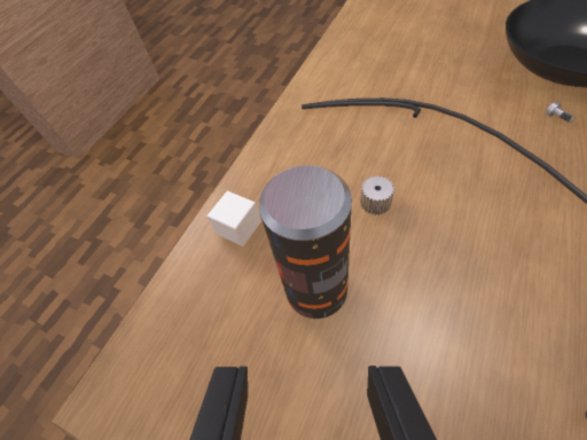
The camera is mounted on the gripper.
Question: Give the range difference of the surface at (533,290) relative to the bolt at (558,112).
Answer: roughly -0.094 m

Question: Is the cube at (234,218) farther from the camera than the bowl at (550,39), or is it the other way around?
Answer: the bowl

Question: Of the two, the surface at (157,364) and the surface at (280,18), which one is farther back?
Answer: the surface at (280,18)

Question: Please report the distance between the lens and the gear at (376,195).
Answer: roughly 0.332 m

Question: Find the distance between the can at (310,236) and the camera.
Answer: roughly 0.188 m

